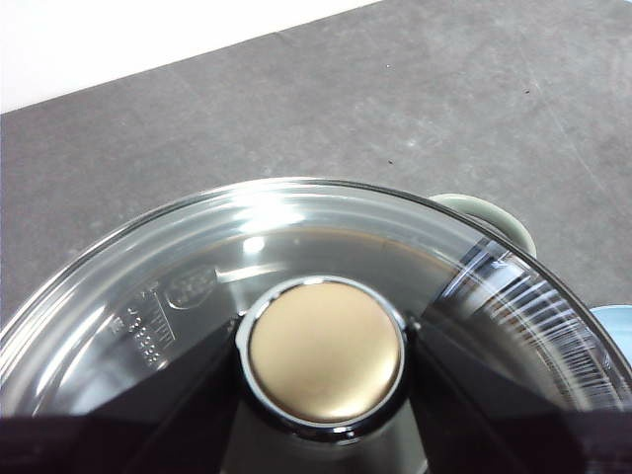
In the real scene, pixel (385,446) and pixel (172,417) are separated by 6.4 cm, point to point.
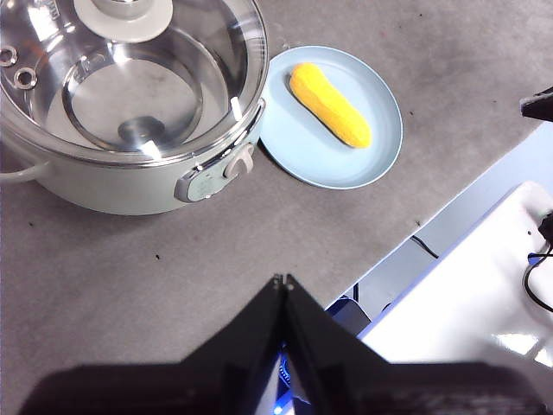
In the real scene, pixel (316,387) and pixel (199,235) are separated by 36.7 cm, point to point.
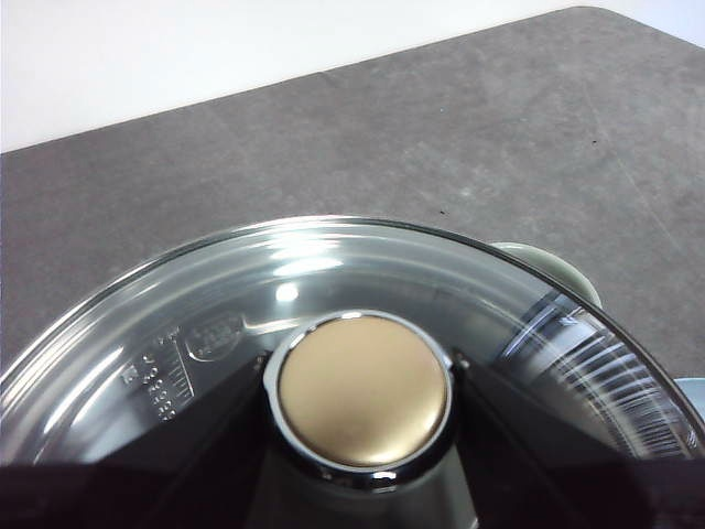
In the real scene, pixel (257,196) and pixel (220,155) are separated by 7.8 cm, point to point.
